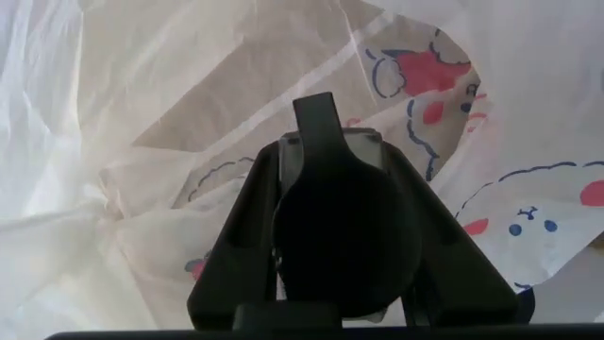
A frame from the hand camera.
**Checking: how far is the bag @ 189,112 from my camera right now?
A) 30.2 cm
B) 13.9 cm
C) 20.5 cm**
C

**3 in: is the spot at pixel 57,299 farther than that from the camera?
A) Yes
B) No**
A

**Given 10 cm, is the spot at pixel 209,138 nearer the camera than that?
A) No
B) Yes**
A

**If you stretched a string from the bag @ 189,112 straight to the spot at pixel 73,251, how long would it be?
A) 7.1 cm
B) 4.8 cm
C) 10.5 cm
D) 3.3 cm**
C

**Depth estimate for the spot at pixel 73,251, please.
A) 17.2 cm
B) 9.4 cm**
A

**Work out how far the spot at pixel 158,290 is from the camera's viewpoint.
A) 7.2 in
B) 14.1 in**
A

